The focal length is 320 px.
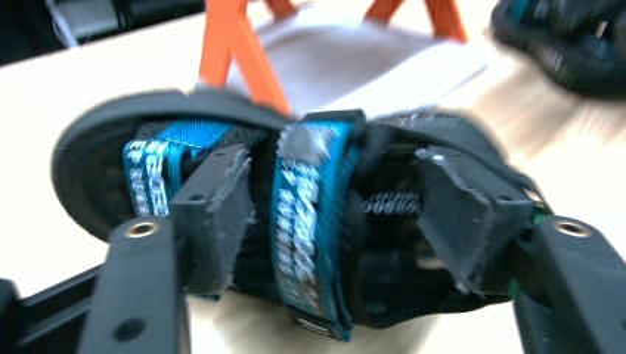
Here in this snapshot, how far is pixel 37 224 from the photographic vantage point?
7.78 inches

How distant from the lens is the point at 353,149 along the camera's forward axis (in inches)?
3.86

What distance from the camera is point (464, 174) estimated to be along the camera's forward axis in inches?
3.36

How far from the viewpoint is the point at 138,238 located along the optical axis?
67 mm

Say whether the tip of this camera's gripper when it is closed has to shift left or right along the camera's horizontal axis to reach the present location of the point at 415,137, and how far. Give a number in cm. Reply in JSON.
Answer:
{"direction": "right", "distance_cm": 2.8}

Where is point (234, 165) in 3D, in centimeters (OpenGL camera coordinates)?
(-2.3, 0.3, -9.4)

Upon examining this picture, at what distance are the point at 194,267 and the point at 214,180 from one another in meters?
0.022

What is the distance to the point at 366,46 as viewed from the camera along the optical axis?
355 mm

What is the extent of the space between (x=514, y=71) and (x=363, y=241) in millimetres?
311

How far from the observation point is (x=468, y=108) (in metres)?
0.276

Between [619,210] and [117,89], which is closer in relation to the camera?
[619,210]

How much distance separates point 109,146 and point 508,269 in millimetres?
129

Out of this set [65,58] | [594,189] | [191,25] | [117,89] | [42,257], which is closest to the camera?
[42,257]

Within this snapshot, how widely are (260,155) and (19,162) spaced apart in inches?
9.52

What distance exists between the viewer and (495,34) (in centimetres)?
37.2

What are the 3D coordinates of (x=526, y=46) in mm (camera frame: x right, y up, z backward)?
(224, 137, -333)

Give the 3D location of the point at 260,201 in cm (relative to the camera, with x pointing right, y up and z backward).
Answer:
(-1.8, -0.8, -11.3)

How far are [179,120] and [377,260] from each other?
87 millimetres

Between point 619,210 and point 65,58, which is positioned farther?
point 65,58

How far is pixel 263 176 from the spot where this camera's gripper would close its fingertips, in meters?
0.023

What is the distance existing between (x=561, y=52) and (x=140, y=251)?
37.1 cm

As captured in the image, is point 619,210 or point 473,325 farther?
point 619,210

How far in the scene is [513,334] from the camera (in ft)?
0.467

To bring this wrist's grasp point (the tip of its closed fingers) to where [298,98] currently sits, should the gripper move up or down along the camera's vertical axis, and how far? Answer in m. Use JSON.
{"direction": "up", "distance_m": 0.064}

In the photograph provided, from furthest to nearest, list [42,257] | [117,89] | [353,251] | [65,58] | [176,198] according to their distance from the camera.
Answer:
[65,58] > [117,89] > [42,257] > [353,251] > [176,198]

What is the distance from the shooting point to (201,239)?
2.96 inches

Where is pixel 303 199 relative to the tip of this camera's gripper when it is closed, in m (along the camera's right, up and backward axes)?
(-0.008, -0.012, -0.001)
